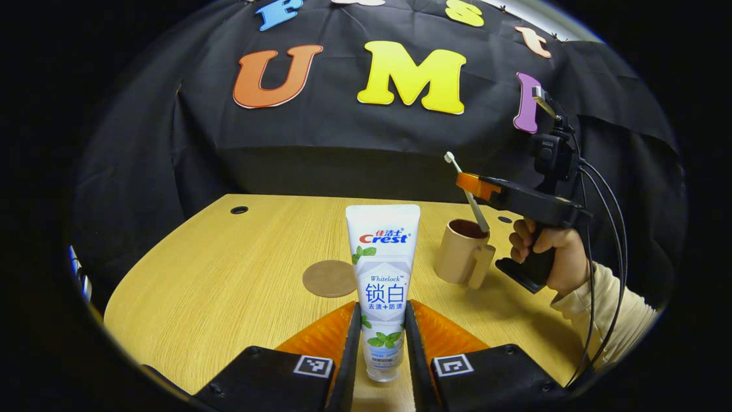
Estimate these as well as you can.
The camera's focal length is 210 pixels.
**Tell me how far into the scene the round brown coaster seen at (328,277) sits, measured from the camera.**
11.8 in or so.

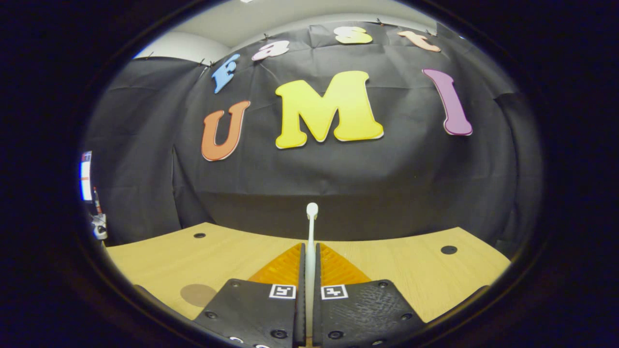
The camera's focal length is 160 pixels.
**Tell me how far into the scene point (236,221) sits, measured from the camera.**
21.5 in or so.

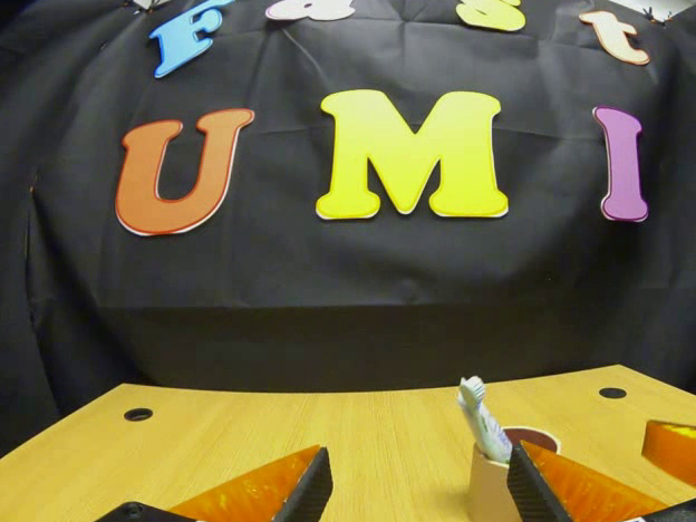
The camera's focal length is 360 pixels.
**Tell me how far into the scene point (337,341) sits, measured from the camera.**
23.5 in or so.

